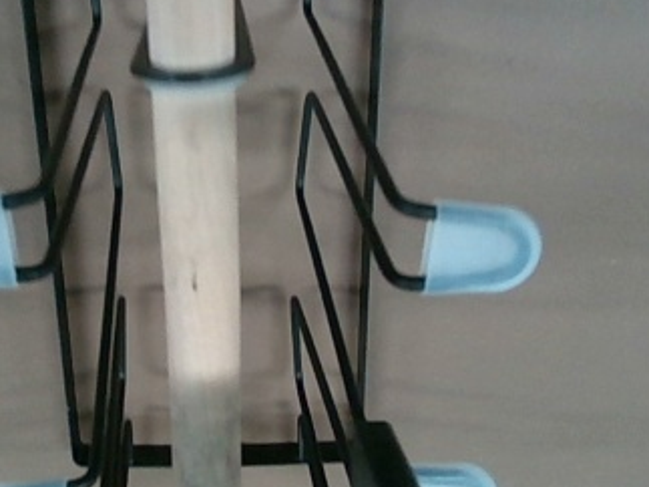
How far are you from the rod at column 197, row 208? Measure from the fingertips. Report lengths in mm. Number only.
66
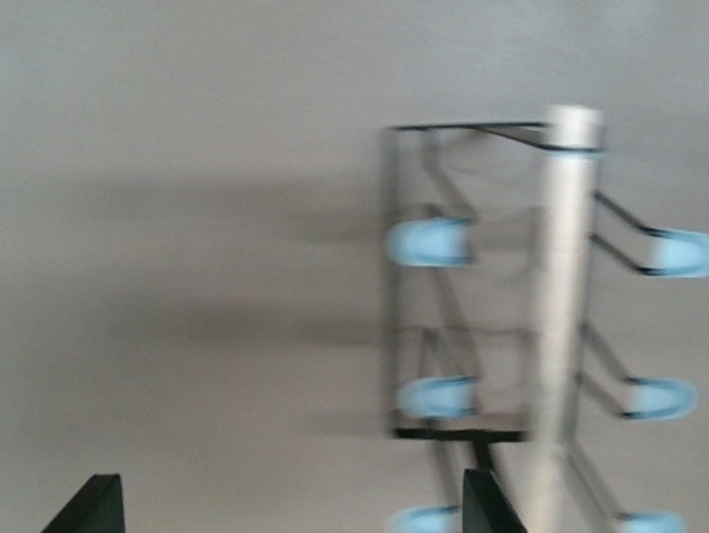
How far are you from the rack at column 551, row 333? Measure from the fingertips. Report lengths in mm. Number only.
291
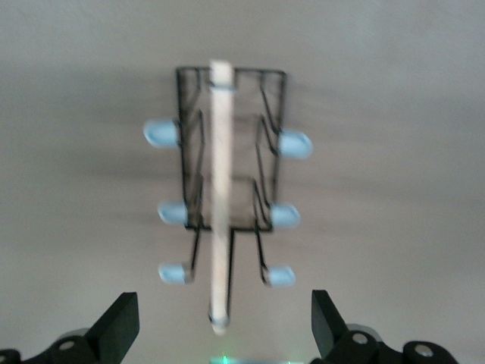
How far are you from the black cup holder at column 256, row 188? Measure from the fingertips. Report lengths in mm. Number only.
263
